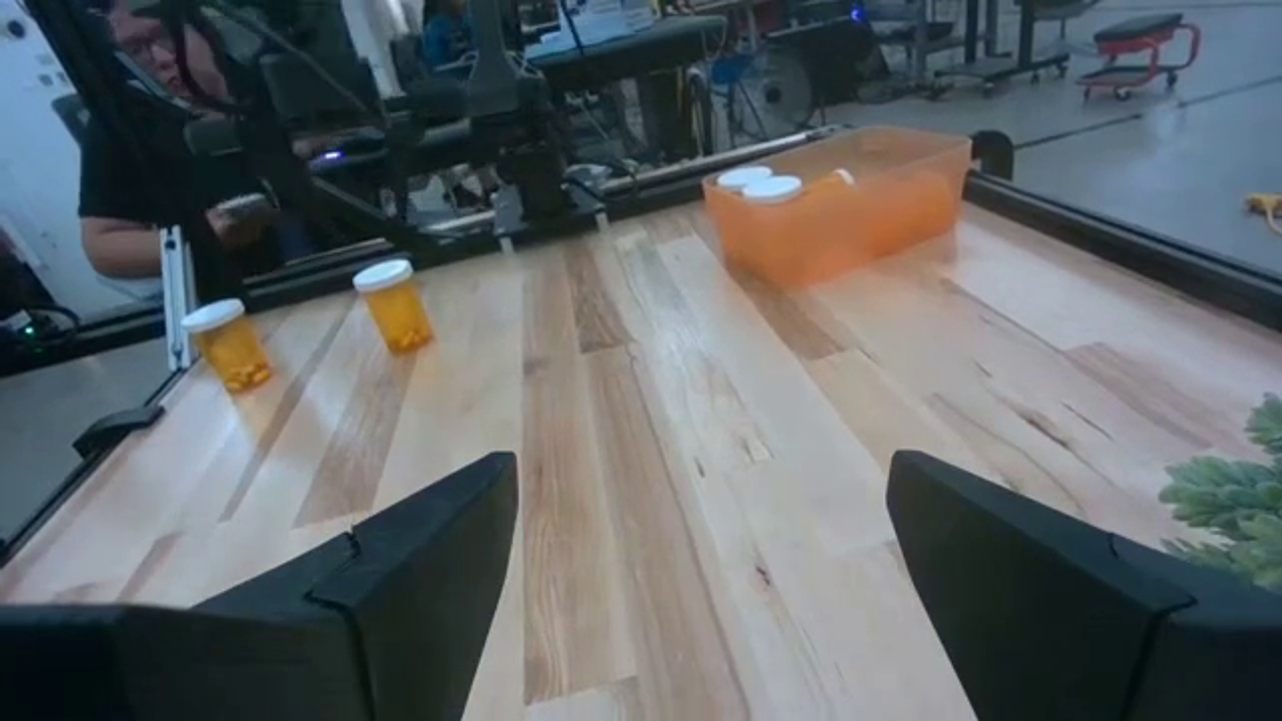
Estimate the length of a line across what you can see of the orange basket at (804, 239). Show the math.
Real span ≈ 20.2 cm
Edge pixels: (722, 243), (971, 161)
Span in the image = √((971 − 722)² + (243 − 161)²) = 262 px
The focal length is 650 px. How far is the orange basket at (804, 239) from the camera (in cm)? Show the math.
Depth = focal length × real span / span in the image = 650 × 20.2 / 262 = 50.1 cm
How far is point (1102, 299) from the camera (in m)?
0.40
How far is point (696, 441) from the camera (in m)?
0.36
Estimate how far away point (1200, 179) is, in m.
2.66
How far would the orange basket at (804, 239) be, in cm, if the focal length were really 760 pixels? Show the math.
Depth = focal length × real span / span in the image = 760 × 20.2 / 262 = 58.6 cm
